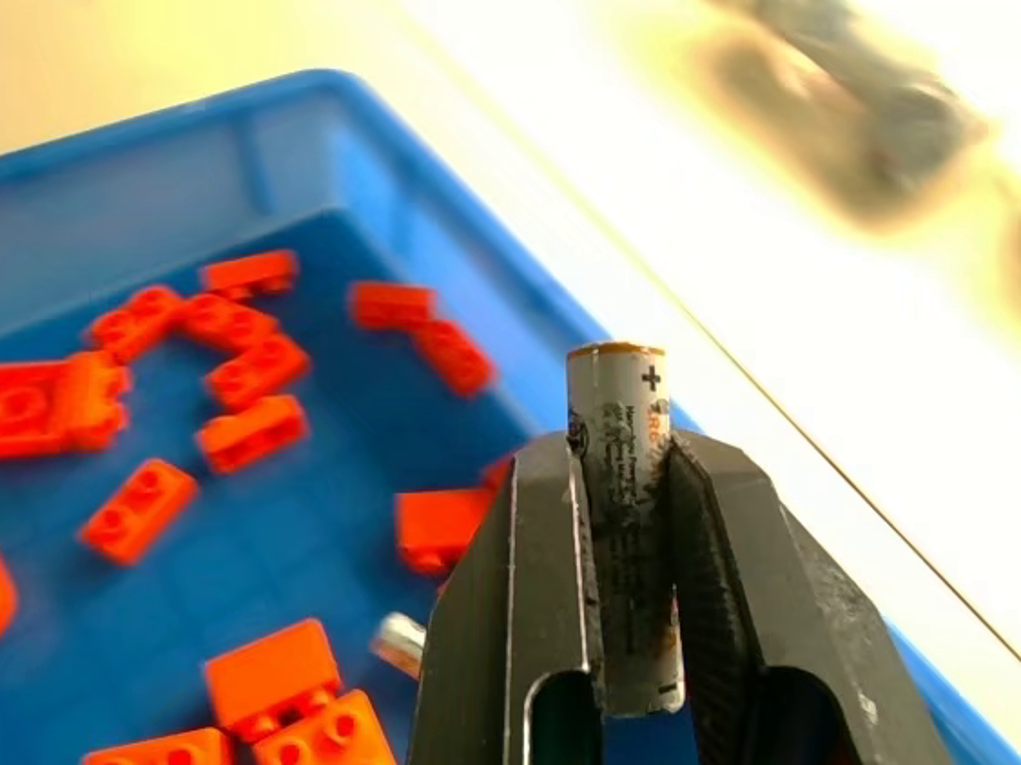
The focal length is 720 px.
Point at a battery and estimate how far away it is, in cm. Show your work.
Location: (626, 524)
Edge pixels: (616, 342), (632, 717)
Size in the image = √((632 − 616)² + (717 − 342)²) = 375 px
Real size ≈ 4.7 cm
Depth = focal length × real size ÷ size in the image = 720 × 4.7 ÷ 375 = 9.0 cm
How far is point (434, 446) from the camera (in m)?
0.245
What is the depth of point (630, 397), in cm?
9.3
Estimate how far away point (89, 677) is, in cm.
19.4
